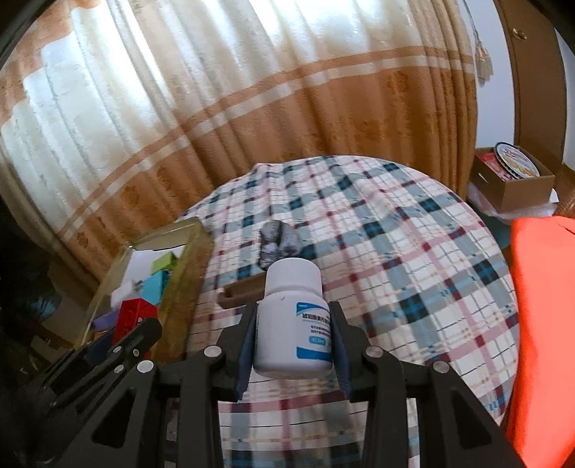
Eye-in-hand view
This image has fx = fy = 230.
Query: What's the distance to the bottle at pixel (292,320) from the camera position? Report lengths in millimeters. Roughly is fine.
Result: 89 millimeters.
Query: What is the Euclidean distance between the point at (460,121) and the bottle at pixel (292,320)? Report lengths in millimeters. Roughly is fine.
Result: 809 millimeters.
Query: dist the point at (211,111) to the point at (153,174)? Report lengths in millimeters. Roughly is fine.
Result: 253 millimeters.
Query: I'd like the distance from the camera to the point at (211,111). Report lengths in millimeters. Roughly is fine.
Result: 519 millimeters.
